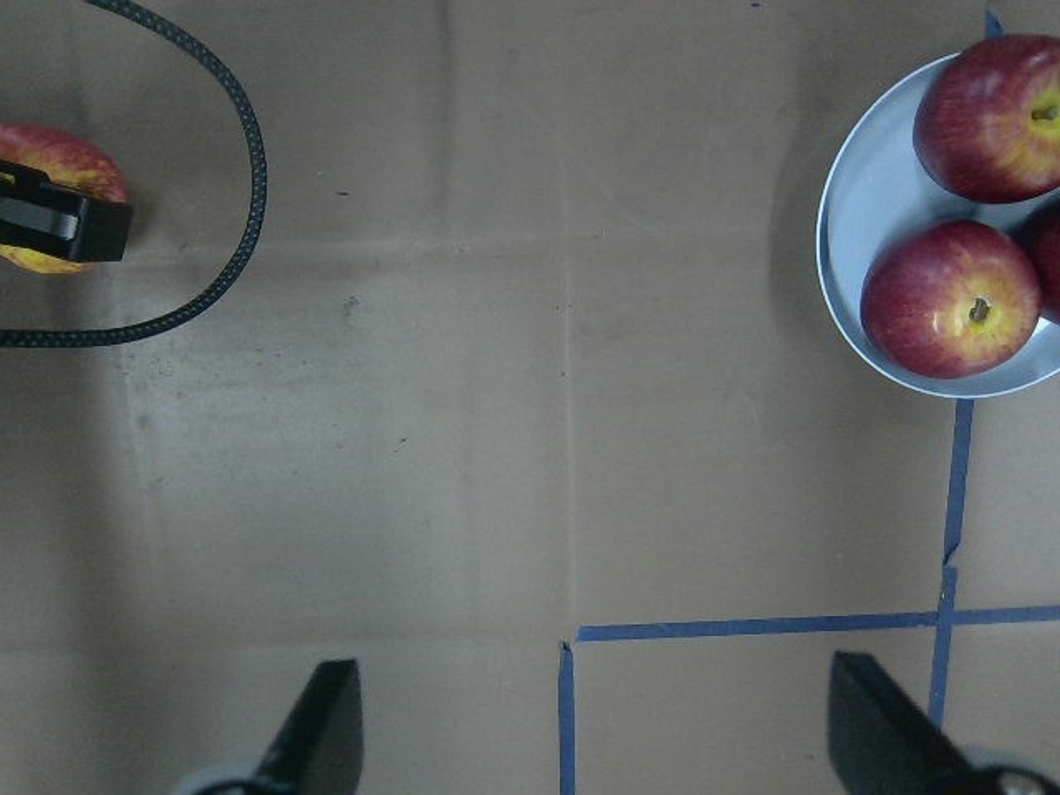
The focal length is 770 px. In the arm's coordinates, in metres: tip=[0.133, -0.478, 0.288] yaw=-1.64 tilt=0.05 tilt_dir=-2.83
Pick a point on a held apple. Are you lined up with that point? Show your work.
Held apple: pixel (47, 164)
Where the gripper would land: (548, 425)
Gap right in the picture ≈ -0.234 m
Gap up in the picture ≈ 0.143 m
Picture right, in the arm's axes = (cos(yaw), sin(yaw)) = (cos(-1.64), sin(-1.64)) = (-0.069, -0.998)
Picture up, in the arm's axes = (-sin(yaw), cos(yaw)) = (0.998, -0.069)
Move = gap right · picture right + gap up · picture up = -0.234 · (-0.069, -0.998) + 0.143 · (0.998, -0.069) = (0.159, 0.224) m
Goal = tip + move = (0.133, -0.478) + (0.159, 0.224) = (0.292, -0.254) m
Distance to move = √(0.159² + 0.224²) = 0.275 m
Lined up (within 0.02 m)? 0.275 ≥ 0.02, so no
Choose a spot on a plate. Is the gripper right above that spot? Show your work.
Plate: pixel (853, 249)
Where the gripper would land: (548, 425)
Gap right in the picture ≈ 0.170 m
Gap up in the picture ≈ 0.096 m
Picture right, in the arm's axes = (cos(yaw), sin(yaw)) = (cos(-1.64), sin(-1.64)) = (-0.069, -0.998)
Picture up, in the arm's axes = (-sin(yaw), cos(yaw)) = (0.998, -0.069)
Move = gap right · picture right + gap up · picture up = 0.170 · (-0.069, -0.998) + 0.096 · (0.998, -0.069) = (0.084, -0.176) m
Goal = tip + move = (0.133, -0.478) + (0.084, -0.176) = (0.217, -0.654) m
Distance to move = √(0.084² + (-0.176)²) = 0.195 m
Lined up (within 0.02 m)? 0.195 ≥ 0.02, so no
